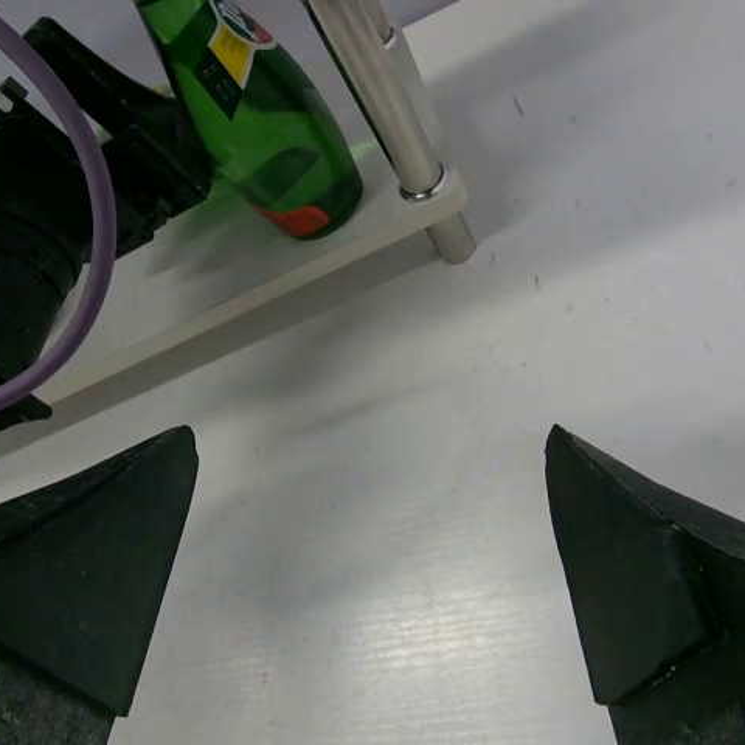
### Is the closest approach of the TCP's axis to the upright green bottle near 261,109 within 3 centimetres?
Nope

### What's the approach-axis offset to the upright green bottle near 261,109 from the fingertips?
20.7 centimetres

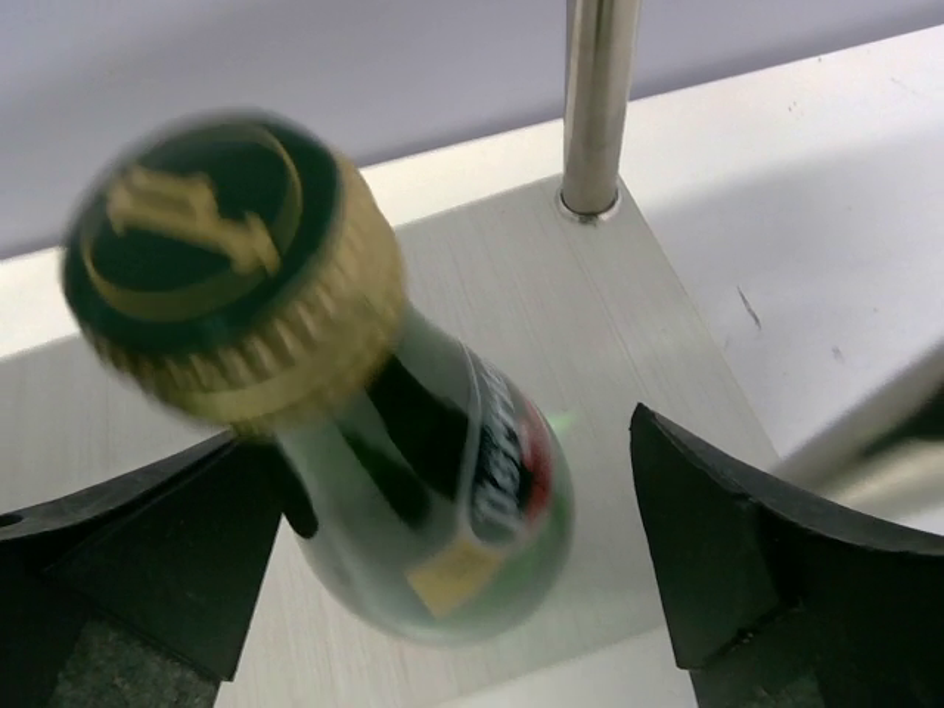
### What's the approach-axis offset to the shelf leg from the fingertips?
13.0 centimetres

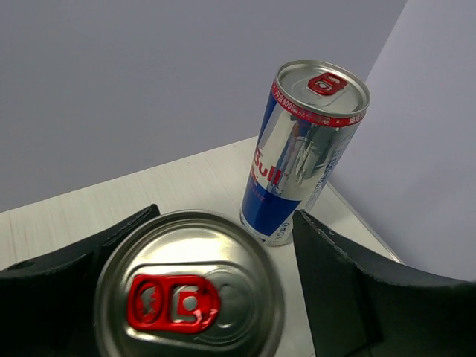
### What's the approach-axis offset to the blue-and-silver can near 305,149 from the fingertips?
3.5 centimetres

